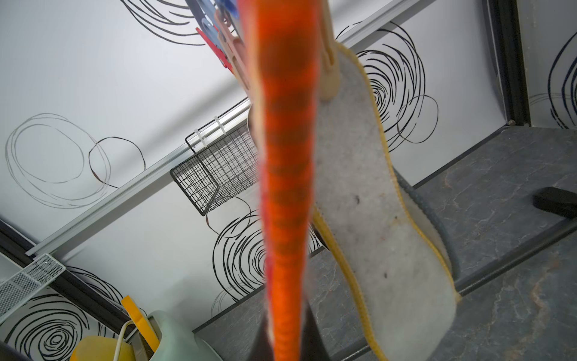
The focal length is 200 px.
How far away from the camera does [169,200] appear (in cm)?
51.4

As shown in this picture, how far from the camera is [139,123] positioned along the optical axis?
1.474 feet

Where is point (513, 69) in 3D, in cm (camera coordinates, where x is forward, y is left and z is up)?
(48.4, -54.7, 25.6)

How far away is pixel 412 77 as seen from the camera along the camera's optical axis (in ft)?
1.699

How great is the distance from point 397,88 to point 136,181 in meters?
0.670

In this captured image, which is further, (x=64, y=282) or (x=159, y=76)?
(x=64, y=282)

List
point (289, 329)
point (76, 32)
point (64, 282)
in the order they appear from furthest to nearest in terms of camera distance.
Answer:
point (64, 282) → point (76, 32) → point (289, 329)

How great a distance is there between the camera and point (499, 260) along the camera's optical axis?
12.48 inches

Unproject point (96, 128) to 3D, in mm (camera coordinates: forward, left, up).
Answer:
(439, 415, 112)

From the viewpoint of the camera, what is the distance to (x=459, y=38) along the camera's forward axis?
0.497 m

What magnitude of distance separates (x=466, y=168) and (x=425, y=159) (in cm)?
9.6

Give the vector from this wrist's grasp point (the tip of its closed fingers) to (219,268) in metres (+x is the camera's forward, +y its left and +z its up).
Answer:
(0.499, 0.198, -0.186)

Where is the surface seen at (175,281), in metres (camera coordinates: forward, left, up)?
(0.587, 0.325, -0.268)

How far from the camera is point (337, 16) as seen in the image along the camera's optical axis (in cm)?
44.2

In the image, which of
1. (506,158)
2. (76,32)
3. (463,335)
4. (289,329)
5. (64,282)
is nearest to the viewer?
(289,329)

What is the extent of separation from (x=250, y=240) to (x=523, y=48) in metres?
0.796

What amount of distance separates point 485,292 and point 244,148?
491 mm

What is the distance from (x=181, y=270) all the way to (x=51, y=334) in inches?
10.95

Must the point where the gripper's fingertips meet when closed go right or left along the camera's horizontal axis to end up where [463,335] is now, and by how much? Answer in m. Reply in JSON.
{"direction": "right", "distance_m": 0.244}

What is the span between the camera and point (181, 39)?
1.340 feet

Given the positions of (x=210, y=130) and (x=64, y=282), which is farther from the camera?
(x=64, y=282)

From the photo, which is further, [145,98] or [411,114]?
[411,114]

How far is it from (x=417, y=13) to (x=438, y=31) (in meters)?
0.070

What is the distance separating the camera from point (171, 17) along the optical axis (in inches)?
15.51

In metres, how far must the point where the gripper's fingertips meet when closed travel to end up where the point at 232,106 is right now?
0.444

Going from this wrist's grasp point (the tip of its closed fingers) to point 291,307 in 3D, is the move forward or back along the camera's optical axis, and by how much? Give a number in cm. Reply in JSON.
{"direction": "back", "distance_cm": 3.3}

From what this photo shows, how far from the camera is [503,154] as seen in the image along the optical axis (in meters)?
0.461
